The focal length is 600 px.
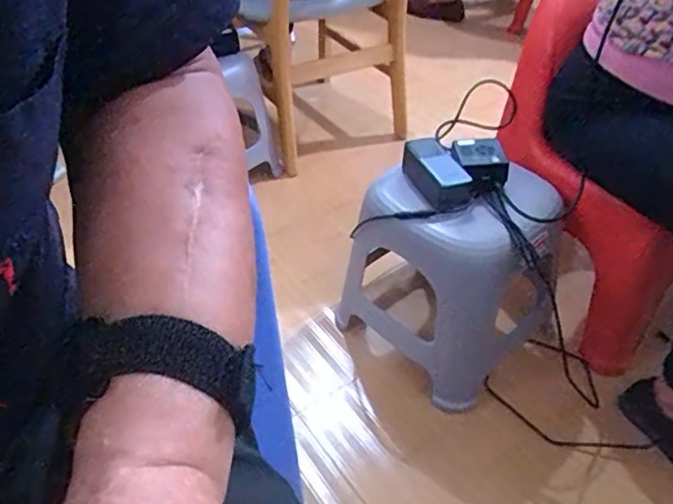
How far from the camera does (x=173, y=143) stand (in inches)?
10.16

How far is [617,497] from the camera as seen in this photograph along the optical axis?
0.879 metres

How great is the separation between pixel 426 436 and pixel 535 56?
70.3 cm

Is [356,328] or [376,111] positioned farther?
[376,111]

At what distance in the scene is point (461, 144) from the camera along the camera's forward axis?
3.272 ft

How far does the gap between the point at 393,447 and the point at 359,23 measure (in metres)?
1.243

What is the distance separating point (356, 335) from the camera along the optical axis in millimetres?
1099

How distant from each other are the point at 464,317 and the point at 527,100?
1.562 feet

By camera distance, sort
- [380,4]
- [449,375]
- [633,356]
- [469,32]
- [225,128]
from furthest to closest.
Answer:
[469,32]
[380,4]
[633,356]
[449,375]
[225,128]

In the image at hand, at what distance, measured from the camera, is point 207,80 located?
29.3cm

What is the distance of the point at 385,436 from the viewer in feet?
3.127

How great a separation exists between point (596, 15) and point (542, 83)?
16.0 cm

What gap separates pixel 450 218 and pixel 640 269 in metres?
0.368

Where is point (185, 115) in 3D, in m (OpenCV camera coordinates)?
(-0.068, -0.061, 0.272)

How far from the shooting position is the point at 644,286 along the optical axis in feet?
3.356

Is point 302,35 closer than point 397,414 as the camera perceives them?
No

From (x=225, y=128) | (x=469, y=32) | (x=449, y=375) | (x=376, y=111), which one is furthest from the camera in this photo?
(x=469, y=32)

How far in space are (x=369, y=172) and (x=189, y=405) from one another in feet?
5.376

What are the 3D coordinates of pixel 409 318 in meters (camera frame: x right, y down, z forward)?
(0.148, 0.134, 1.212)

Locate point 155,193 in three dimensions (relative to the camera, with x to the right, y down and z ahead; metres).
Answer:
(-0.073, -0.024, 0.246)

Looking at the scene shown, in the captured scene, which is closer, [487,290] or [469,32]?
[487,290]

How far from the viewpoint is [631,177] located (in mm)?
1073

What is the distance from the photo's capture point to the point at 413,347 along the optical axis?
0.992m
